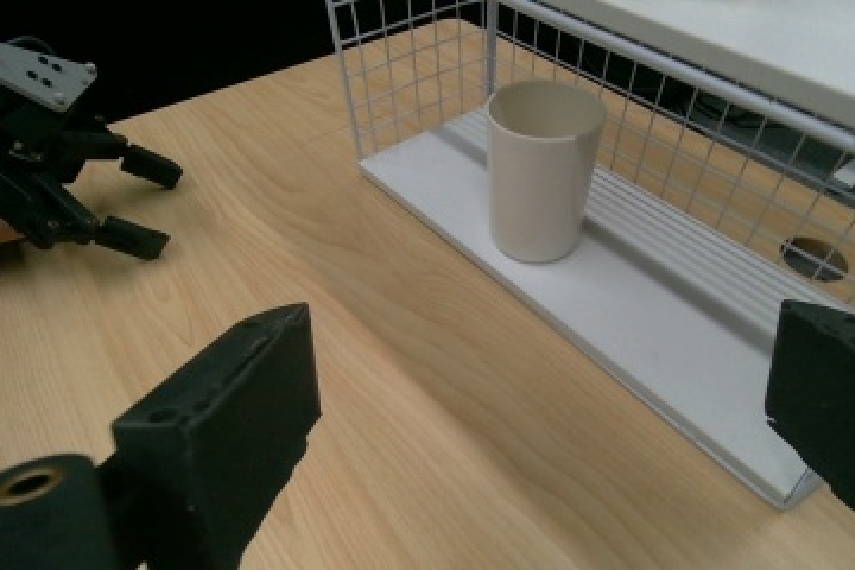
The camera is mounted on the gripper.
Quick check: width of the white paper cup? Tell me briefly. Around 6.2 cm across.
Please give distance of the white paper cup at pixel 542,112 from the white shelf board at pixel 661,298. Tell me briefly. Somewhere around 14.6 cm.
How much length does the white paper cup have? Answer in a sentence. I'd put the white paper cup at 11.6 cm.
